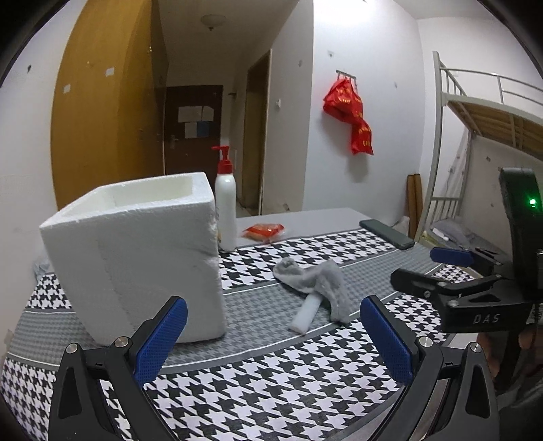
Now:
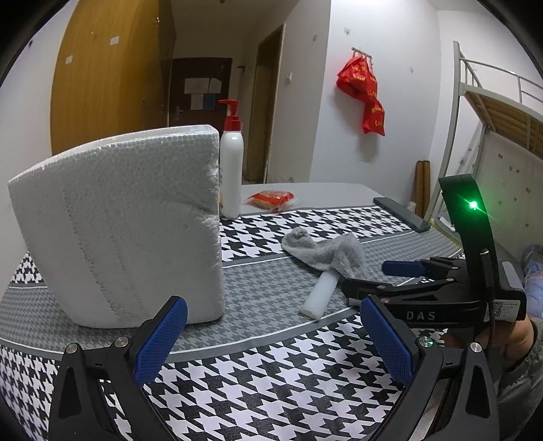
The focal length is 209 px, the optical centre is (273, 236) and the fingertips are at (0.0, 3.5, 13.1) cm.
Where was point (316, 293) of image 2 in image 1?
[302, 312]
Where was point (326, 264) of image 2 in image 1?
[311, 287]
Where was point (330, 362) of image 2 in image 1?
[314, 367]
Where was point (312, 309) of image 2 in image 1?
[298, 325]
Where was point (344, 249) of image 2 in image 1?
[325, 274]
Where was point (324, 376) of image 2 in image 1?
[309, 378]
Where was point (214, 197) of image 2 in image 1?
[214, 244]
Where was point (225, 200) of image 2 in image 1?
[222, 235]
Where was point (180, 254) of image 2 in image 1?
[190, 286]
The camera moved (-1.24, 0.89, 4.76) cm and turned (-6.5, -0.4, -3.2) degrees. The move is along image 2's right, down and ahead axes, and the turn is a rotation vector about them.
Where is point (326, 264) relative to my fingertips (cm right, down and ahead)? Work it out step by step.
In image 1: (311, 287)
Lens distortion: small
With the camera's turn undone = (311, 287) rotated by (6.5, 0.4, 3.2) degrees = (309, 265)
Shift in x = 309 - 326 = -17 px
Pixels from centre = 309 - 273 = 36 px
Depth = (focal length × move right - pixels from centre × move ahead) / shift = (209 × (-1.24) - 36 × 4.76) / (-17) = (-259.16 - 171.36) / (-17) = -430.52 / (-17) = 25.3 cm
Right of the camera ≈ 6.7 cm
Down from the camera ≈ 3.5 cm
Offset = (right, down, depth) - fingertips = (6.7, 3.5, 25.3) - (0.0, 3.5, 13.1) = (6.7, 0.0, 12.2) cm
Is that point where the fingertips would close? no
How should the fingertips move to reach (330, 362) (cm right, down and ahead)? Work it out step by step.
In image 1: (314, 367)
Lens distortion: too large to triangulate
Depth by eye ≈ 15.6 cm
Right of the camera ≈ 5.1 cm
Down from the camera ≈ 11.2 cm
Offset = (right, down, depth) - fingertips = (5.1, 11.2, 15.6) - (0.0, 3.5, 13.1) = (5.1, 7.7, 2.5) cm
Is that point where the fingertips would close? no
